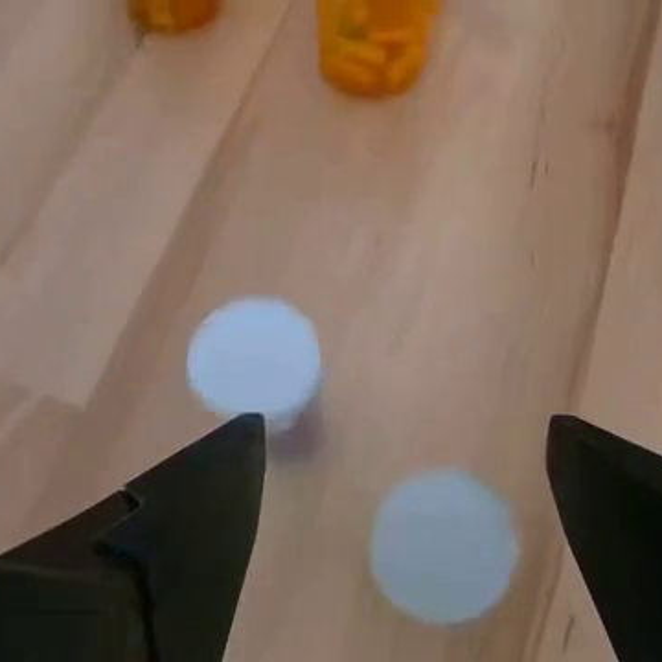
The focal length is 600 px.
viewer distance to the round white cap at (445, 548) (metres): 0.107
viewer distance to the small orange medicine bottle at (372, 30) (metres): 0.202
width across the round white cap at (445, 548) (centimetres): 2.6
